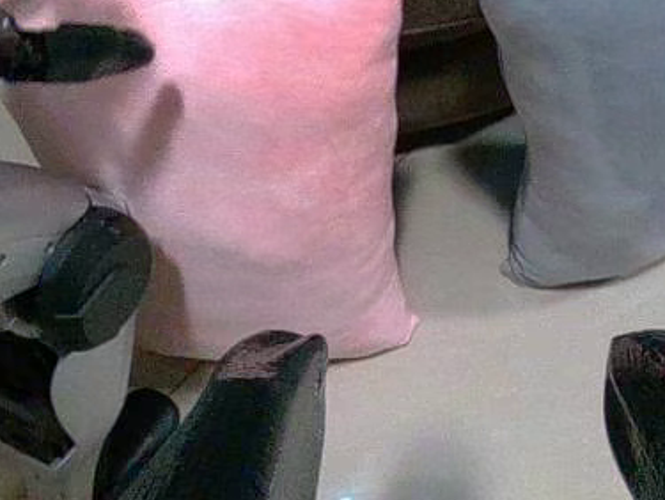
point [499, 266] camera range (inches) ... 26.8
point-to-point distance point [281, 174]–point [341, 256] (inches) ... 3.4
point-to-point distance point [536, 332]–point [557, 204] (inches) ... 6.0
point [281, 174] depth value (inches) ... 17.0
